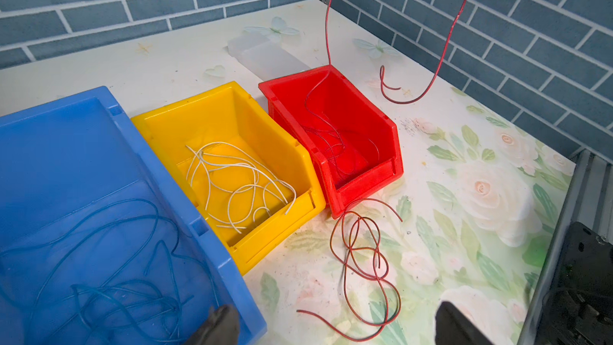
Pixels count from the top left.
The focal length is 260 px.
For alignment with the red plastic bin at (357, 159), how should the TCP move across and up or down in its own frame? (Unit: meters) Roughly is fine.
right: 0.03 / down: 0.08

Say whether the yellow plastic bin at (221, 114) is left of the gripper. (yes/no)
yes

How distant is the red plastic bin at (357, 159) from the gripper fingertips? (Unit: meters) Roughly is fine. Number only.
0.29

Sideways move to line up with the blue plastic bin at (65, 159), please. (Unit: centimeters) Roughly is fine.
left: 24

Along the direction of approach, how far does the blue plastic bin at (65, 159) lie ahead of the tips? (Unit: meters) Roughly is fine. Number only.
0.15

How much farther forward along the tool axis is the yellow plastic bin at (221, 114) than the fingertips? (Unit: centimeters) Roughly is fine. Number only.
25

